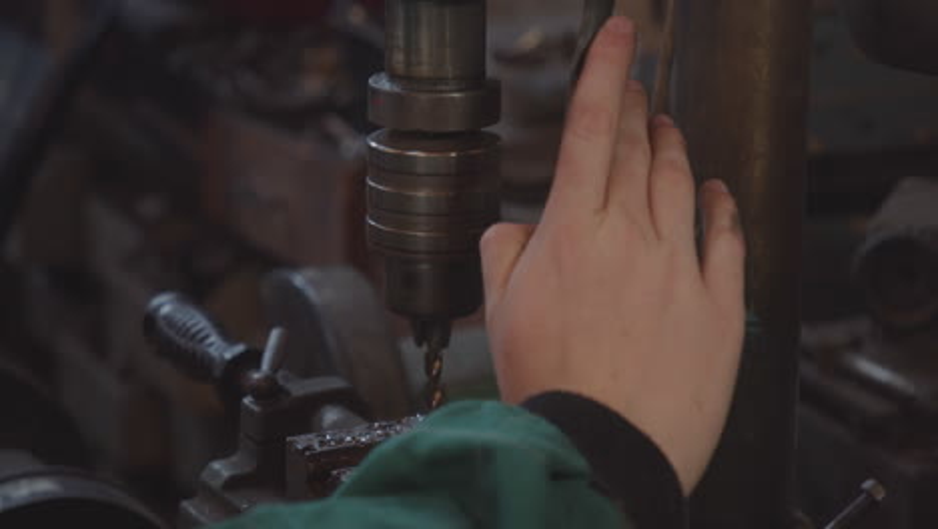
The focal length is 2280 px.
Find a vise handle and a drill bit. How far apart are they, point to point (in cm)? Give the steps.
Vise handle: pixel (199, 343), depth ≈ 106.2 cm
Drill bit: pixel (433, 357), depth ≈ 97.6 cm
Offset across the image ≈ 11.1 cm
Depth offset = 106.2 - 97.6 = 8.6 cm
Distance = √(offset across the image² + depth offset²) = √(11.1² + 8.6²) = 14.0 cm
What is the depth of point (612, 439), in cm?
83.2
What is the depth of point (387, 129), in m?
0.934
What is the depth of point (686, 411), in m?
0.843
